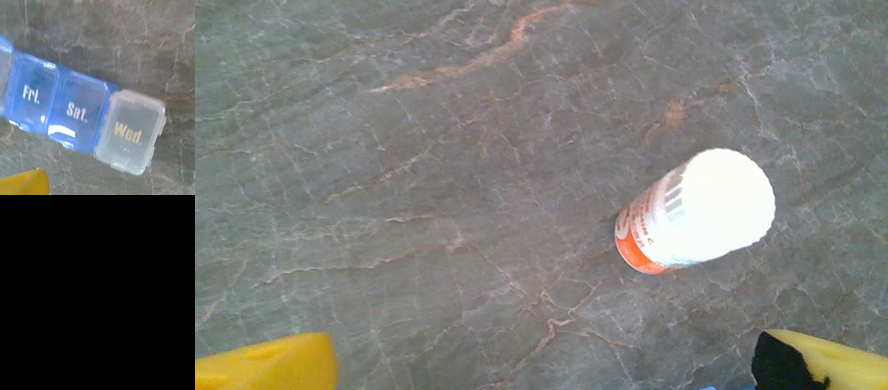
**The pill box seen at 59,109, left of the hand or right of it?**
Left

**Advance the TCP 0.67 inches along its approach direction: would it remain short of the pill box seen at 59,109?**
Yes

